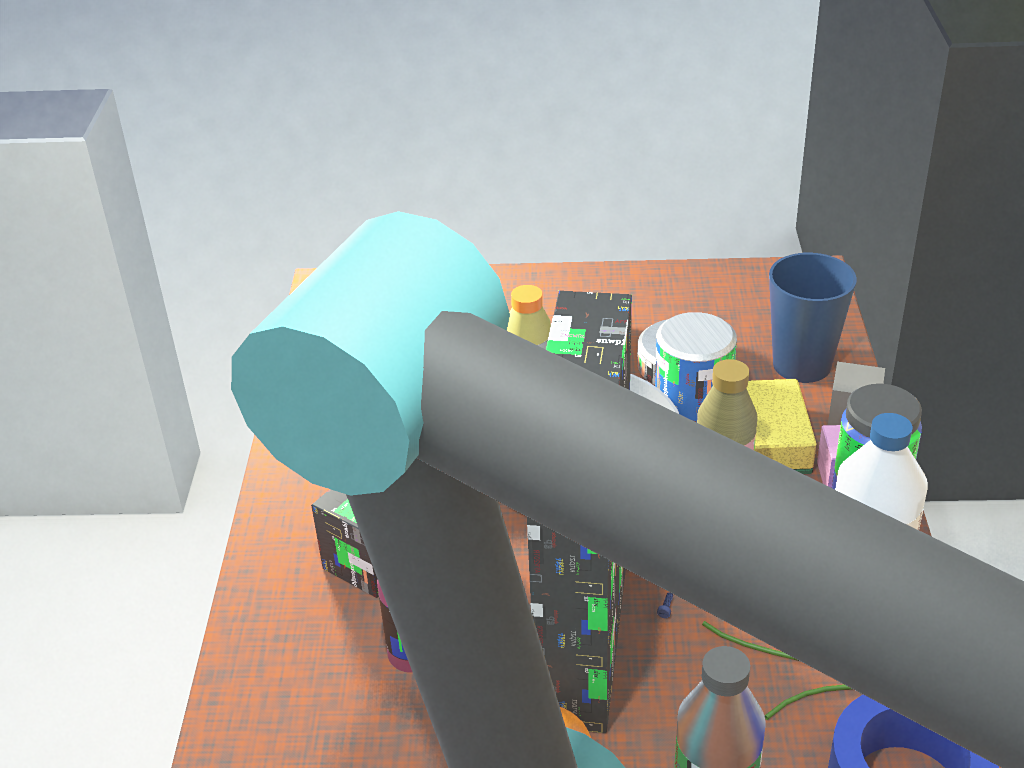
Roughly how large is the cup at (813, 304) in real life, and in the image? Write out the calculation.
Real span ≈ 12.8 cm
Edge pixels: (813, 253), (813, 381)
Span in the image = 381 - 253 = 128 px
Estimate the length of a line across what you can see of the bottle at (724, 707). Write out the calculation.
Real span ≈ 5.3 cm
Edge pixels: (680, 705), (761, 710)
Span in the image = √((761 - 680)² + (710 - 705)²) = 81 px
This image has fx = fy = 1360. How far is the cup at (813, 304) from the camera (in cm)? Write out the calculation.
Depth = focal length · real span / span in the image = 1360 · 12.8 / 128 = 136.0 cm
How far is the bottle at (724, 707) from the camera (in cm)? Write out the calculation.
Depth = focal length · real span / span in the image = 1360 · 5.3 / 81 = 89.0 cm
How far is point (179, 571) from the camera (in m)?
2.202
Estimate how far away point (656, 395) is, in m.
1.283
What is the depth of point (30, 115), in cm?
192.3
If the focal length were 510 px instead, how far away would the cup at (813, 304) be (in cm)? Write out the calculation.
Depth = focal length · real span / span in the image = 510 · 12.8 / 128 = 51.0 cm
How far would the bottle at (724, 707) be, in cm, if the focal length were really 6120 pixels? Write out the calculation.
Depth = focal length · real span / span in the image = 6120 · 5.3 / 81 = 400.4 cm
